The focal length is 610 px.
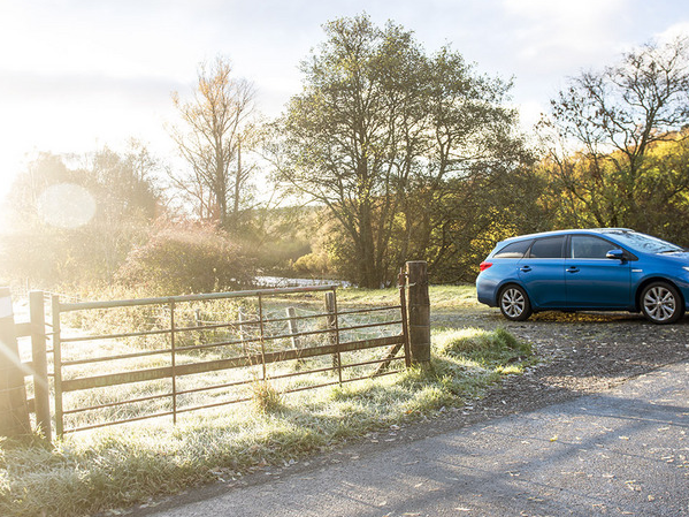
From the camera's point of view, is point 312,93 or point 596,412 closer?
point 596,412

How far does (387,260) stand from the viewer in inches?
1129

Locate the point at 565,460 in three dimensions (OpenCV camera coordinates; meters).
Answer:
(1.61, 1.46, 4.44)

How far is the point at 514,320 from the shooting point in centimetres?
1177

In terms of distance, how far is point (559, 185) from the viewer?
88.9ft

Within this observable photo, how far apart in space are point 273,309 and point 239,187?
43.7 ft

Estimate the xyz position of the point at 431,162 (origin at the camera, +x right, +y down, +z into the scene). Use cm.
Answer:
(381, -416, 2601)

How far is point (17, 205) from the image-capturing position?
35.2 metres

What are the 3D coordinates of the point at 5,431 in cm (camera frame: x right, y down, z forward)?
(-250, 127, 466)

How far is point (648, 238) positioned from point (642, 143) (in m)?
19.9

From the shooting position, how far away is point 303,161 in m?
25.7

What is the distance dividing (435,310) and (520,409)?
933cm

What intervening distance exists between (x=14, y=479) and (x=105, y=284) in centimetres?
1690

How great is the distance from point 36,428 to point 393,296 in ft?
51.6

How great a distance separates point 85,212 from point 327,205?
13658 millimetres

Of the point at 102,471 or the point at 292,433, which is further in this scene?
the point at 292,433

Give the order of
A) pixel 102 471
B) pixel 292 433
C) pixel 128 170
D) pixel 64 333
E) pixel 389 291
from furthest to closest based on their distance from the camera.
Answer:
pixel 128 170
pixel 389 291
pixel 64 333
pixel 292 433
pixel 102 471

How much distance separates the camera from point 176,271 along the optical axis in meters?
17.9

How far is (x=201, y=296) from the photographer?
623 cm

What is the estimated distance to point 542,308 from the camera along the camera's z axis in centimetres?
1125

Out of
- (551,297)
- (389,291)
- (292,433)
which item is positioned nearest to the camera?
(292,433)

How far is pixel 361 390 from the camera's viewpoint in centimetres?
656

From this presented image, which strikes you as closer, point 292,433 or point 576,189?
point 292,433
